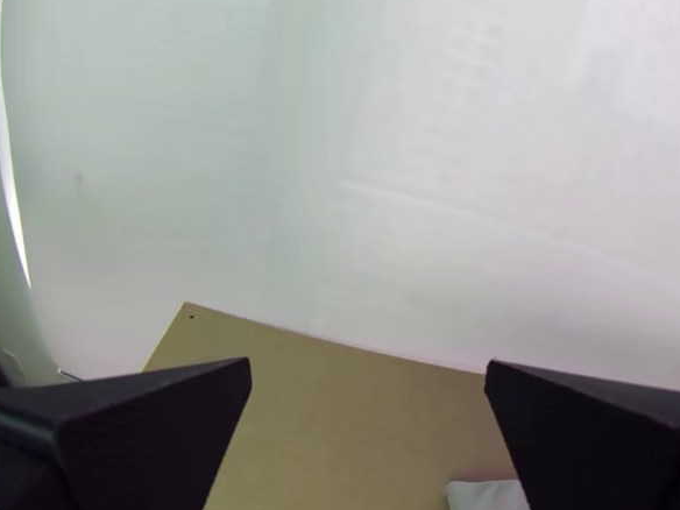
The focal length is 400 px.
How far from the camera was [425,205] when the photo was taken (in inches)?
18.71

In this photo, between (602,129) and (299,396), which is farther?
(299,396)

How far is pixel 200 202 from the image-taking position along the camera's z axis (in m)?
0.509

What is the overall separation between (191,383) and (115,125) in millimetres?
513

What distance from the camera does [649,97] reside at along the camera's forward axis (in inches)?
13.87

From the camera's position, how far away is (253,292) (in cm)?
57.6

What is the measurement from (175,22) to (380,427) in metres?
0.555

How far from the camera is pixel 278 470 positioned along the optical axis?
0.403 meters

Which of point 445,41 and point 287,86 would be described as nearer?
point 445,41

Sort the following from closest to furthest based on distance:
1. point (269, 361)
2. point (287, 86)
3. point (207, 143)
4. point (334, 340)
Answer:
point (287, 86), point (207, 143), point (269, 361), point (334, 340)

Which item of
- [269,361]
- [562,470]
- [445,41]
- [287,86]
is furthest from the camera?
[269,361]

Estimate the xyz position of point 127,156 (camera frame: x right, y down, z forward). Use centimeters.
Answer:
(-29.1, -13.5, 48.4)

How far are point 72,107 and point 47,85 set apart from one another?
0.067 m

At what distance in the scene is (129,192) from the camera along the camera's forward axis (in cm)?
51.2

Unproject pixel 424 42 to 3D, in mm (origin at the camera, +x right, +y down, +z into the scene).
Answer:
(85, -224, 374)

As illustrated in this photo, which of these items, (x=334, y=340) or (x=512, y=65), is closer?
(x=512, y=65)

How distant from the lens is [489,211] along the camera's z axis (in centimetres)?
46.8

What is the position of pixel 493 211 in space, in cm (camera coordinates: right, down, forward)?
(18.7, -5.5, 46.8)

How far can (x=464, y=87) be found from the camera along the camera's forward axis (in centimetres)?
39.5

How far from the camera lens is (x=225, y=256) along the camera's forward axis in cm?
54.8

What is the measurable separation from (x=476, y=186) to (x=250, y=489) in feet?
1.418

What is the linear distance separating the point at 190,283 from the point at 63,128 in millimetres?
314

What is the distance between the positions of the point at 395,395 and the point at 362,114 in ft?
1.196
